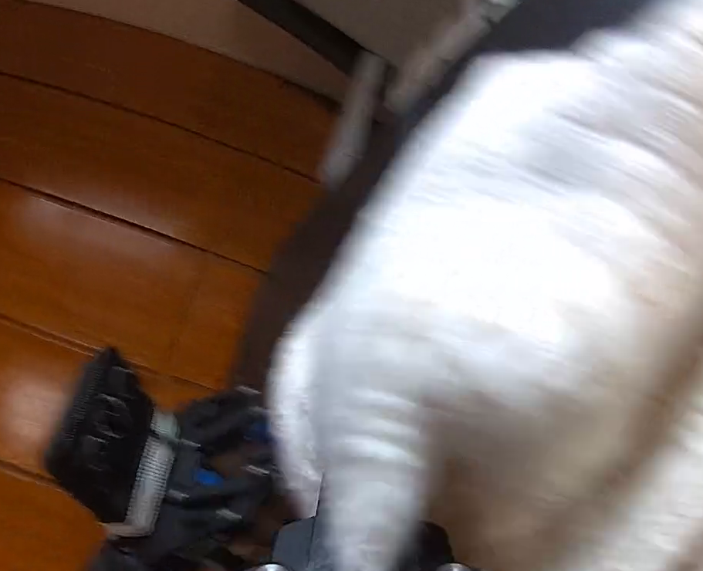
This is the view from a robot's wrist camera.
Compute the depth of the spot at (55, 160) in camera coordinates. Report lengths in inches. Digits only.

49.3

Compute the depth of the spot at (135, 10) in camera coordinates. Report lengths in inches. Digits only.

53.9

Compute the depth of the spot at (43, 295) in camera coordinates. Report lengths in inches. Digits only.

45.9

